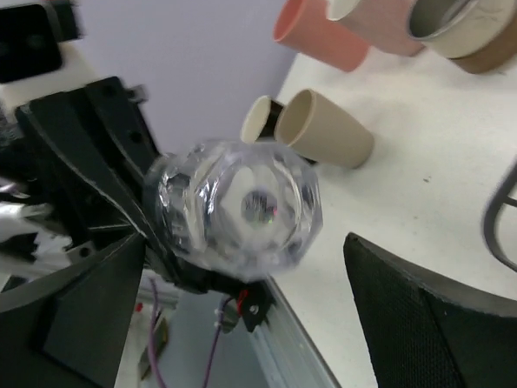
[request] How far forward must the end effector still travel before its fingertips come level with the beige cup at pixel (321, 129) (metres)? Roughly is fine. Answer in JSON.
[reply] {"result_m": 0.22}
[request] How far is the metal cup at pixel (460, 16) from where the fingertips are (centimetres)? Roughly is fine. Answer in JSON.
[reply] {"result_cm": 26}
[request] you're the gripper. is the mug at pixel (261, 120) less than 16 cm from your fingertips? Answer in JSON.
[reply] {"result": false}
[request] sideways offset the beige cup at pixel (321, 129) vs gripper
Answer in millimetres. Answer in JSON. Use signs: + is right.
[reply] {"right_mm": 86}
